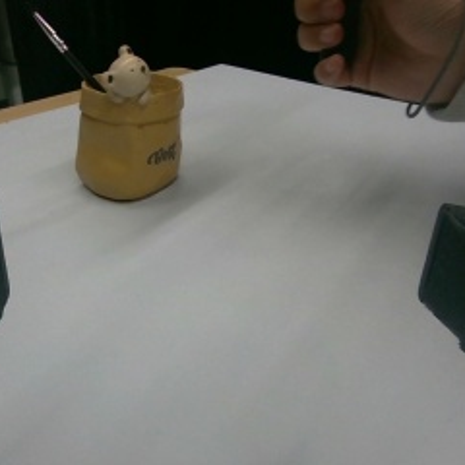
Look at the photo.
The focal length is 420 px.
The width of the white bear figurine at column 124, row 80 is 1.1 inches.
